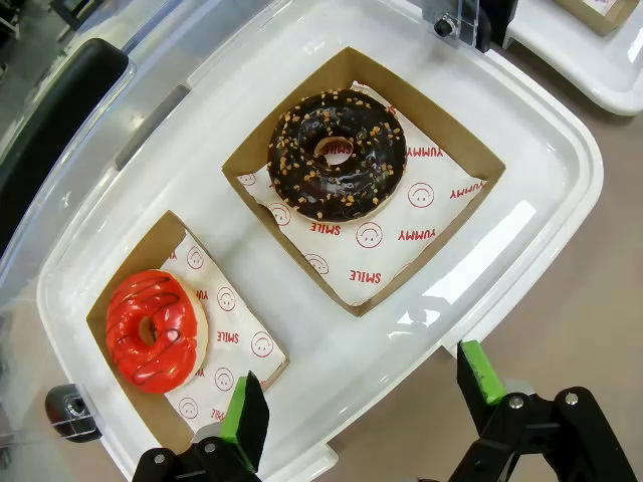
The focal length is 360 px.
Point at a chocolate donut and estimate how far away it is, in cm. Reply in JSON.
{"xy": [343, 191], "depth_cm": 22.0}
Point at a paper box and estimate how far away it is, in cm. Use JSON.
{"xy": [166, 235], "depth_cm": 26.6}
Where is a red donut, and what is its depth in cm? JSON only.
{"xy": [155, 306], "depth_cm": 24.3}
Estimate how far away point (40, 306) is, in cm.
29.5
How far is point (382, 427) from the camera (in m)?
0.228
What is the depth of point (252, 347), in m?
0.247
